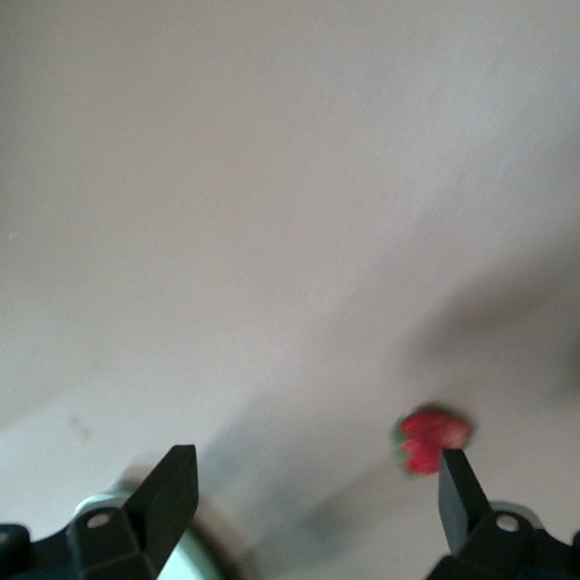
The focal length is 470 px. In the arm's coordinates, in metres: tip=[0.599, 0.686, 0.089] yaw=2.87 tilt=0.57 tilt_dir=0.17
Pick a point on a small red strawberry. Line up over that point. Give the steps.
Small red strawberry: at (430, 429)
Going straight down, the gripper lands at: (415, 358)
Error right in the image ≈ 0.011 m
Error up in the image ≈ -0.035 m
Image right, in the arm's axes = (cos(yaw), sin(yaw)) = (cos(2.87), sin(2.87)) = (-0.963, 0.268)
Image up, in the arm's axes = (-sin(yaw), cos(yaw)) = (-0.268, -0.963)
Move = error right · image right + error up · image up = 0.011 · (-0.963, 0.268) + (-0.035) · (-0.268, -0.963) = (-0.001, 0.037) m
New position = tip + move = (0.599, 0.686) + (-0.001, 0.037) = (0.598, 0.723) m
Distance to move = √((-0.001)² + 0.037²) = 0.037 m
Lined up to begin with (within 0.02 m)? 0.037 ≥ 0.02, so no
